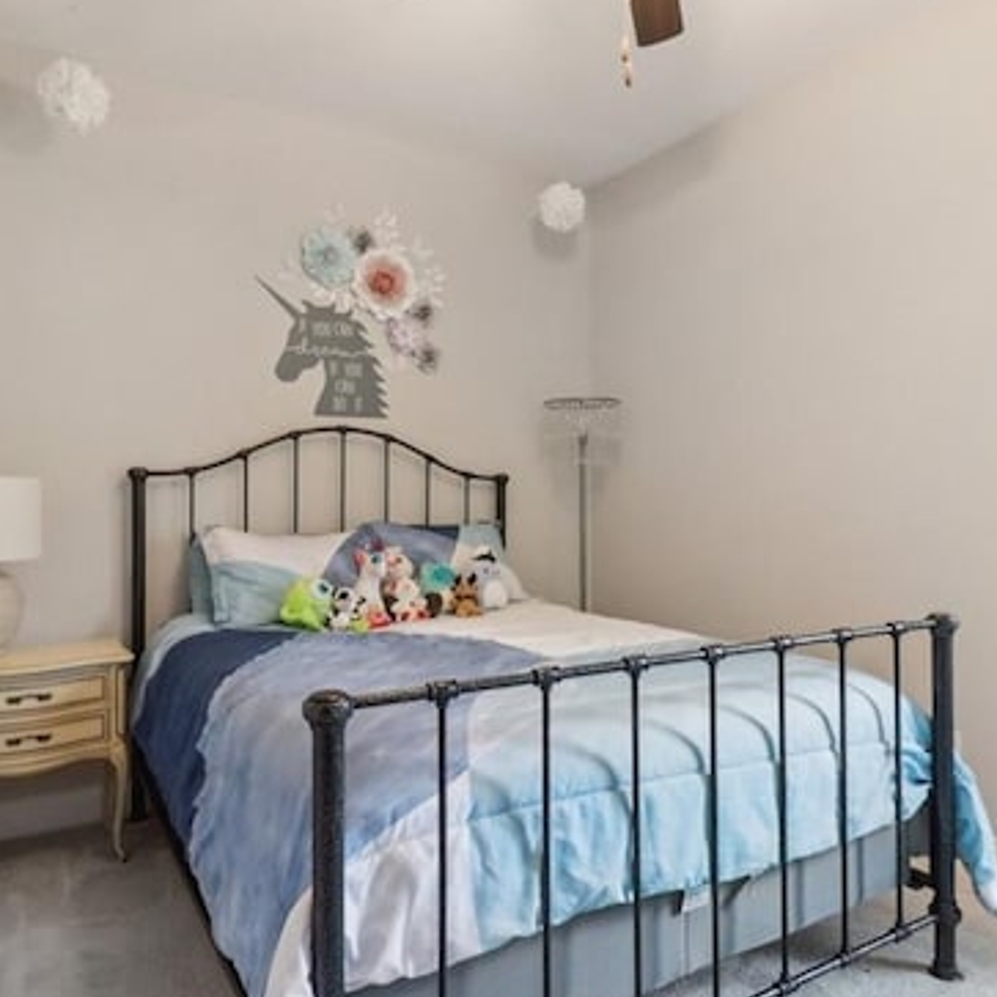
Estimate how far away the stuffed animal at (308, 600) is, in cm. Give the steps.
Opposite edges: (278, 610), (332, 610)
Actual span ≈ 17.9 cm
Span in the image = 332 - 278 = 54 px
Focal length ≈ 820 px
Distance = focal length × actual span / span in the image = 820 × 17.9 / 54 = 271.8 cm
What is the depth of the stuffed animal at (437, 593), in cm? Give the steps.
Opposite edges: (433, 561), (434, 617)
Actual span ≈ 20.8 cm
Span in the image = √((434 - 433)² + (617 - 561)²) = 56 px
Distance = focal length × actual span / span in the image = 820 × 20.8 / 56 = 304.6 cm
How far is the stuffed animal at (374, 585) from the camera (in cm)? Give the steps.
Opposite edges: (368, 550), (373, 629)
Actual span ≈ 27.7 cm
Span in the image = √((373 - 368)² + (629 - 550)²) = 79 px
Distance = focal length × actual span / span in the image = 820 × 27.7 / 79 = 287.5 cm
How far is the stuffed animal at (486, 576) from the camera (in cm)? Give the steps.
Opposite edges: (483, 548), (483, 611)
Actual span ≈ 24.2 cm
Span in the image = 611 - 548 = 63 px
Distance = focal length × actual span / span in the image = 820 × 24.2 / 63 = 315.0 cm
